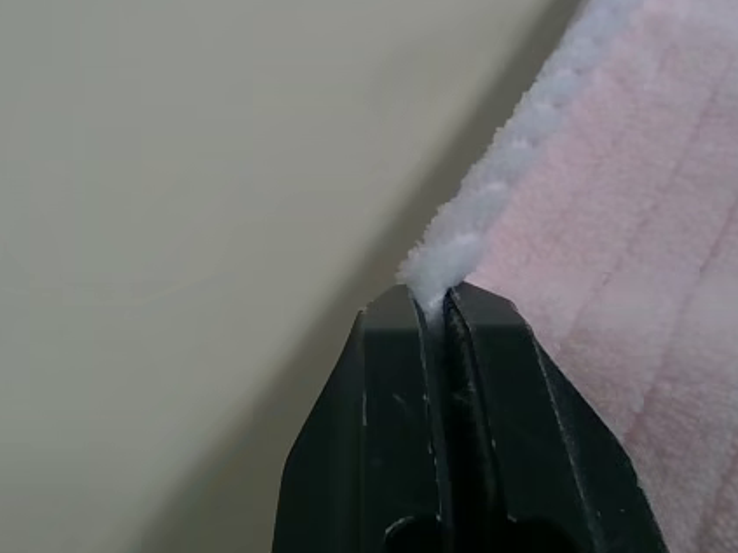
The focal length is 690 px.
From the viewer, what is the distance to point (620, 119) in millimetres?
134

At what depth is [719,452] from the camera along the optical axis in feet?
0.29

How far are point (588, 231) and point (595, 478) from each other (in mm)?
64

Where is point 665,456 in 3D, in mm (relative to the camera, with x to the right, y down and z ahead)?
(38, 23, 90)

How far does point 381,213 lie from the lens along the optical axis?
14.6 cm

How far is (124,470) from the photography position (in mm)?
123

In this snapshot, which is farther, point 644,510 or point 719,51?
point 719,51

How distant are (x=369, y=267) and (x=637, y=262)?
51 millimetres

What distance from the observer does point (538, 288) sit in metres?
0.11

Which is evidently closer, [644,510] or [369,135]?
[644,510]

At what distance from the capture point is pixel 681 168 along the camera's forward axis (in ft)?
0.41

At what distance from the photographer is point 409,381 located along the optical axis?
7.0 centimetres

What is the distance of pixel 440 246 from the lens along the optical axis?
9.9 centimetres

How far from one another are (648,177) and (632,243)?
17 millimetres

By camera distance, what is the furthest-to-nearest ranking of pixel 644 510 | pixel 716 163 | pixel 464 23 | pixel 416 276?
pixel 464 23, pixel 716 163, pixel 416 276, pixel 644 510

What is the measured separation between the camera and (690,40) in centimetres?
14.4

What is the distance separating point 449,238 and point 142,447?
68mm

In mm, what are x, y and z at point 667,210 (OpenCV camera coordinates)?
(52, -12, 121)

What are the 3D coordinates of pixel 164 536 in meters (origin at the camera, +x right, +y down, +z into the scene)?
(-0.034, 0.043, 0.115)

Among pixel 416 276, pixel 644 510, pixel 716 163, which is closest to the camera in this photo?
pixel 644 510

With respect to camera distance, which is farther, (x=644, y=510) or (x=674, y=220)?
(x=674, y=220)

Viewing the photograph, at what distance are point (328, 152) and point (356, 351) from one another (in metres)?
0.10

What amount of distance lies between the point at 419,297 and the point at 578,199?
5.0 centimetres
